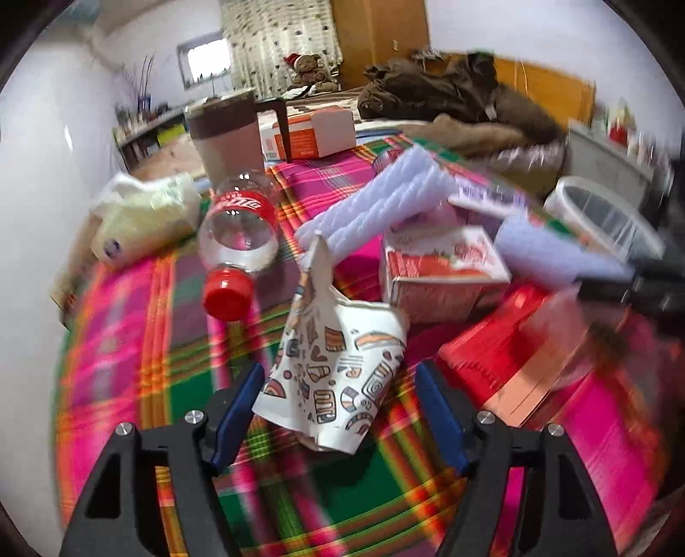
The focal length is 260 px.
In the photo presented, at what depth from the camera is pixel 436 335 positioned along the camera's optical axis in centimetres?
14.8

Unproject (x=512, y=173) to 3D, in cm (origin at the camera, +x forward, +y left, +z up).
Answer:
(64.4, -55.7, 39.1)

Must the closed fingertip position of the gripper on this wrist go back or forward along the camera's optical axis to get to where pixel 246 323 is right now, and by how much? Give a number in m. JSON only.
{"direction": "forward", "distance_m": 0.038}

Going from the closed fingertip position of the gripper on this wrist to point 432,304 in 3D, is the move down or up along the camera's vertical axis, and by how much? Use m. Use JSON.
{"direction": "up", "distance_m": 0.030}

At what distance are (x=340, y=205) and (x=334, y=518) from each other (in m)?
0.18

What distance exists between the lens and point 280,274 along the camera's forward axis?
0.20 metres

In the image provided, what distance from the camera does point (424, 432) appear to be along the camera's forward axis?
11.2 cm

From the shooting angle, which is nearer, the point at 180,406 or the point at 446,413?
the point at 446,413

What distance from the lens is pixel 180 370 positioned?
5.79 inches

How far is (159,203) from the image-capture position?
0.22 metres

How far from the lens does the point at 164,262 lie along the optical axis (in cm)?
22.9

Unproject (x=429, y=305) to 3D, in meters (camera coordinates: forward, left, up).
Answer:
(0.143, -0.051, -0.005)

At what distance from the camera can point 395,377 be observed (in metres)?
0.14

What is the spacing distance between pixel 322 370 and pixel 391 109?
0.93 meters

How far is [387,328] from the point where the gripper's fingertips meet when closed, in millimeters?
31

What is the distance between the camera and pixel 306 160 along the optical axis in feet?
1.15

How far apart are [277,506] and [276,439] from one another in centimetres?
3.7

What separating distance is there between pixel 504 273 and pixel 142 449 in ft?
0.60

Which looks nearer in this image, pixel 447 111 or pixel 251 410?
pixel 251 410

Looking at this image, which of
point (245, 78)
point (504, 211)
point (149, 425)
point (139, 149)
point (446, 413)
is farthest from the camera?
point (245, 78)

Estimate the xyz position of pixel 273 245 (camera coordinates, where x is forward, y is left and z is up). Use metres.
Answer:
(0.181, 0.046, 0.036)

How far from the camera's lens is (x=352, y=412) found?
0.10 meters

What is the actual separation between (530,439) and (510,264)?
117 mm

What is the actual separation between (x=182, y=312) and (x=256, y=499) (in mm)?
147

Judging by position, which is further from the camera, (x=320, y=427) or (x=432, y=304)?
(x=432, y=304)

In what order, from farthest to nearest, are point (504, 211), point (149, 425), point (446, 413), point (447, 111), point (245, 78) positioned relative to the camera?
point (245, 78) > point (447, 111) > point (504, 211) > point (149, 425) > point (446, 413)

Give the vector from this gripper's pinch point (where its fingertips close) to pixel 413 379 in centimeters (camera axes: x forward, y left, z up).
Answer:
(0.2, -4.0, -1.0)
